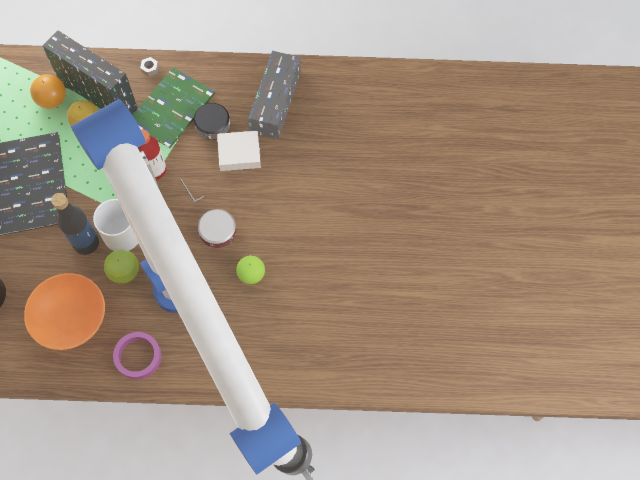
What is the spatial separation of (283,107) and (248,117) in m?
0.086

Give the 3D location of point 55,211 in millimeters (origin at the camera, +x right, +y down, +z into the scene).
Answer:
(-607, -65, 1961)

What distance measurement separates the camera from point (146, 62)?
2112mm

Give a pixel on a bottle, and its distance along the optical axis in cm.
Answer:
(75, 225), 179.9 cm

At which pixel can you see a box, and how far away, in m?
(275, 94), 2.022 m

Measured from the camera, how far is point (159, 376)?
182.9 centimetres

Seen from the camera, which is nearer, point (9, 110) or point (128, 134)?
point (128, 134)

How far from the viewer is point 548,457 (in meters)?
2.385

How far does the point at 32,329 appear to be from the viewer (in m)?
1.824

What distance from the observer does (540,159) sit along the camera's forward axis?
80.43 inches

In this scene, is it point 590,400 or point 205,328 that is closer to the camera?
point 205,328

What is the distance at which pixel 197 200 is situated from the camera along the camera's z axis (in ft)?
6.510

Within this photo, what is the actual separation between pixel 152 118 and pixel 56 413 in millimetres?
924

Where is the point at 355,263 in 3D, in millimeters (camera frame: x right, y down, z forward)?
(80, 53, 1934)

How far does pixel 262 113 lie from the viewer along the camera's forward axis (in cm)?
200.2

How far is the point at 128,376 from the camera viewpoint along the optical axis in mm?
1808

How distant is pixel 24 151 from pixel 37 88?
15.1cm

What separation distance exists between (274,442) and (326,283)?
712 mm
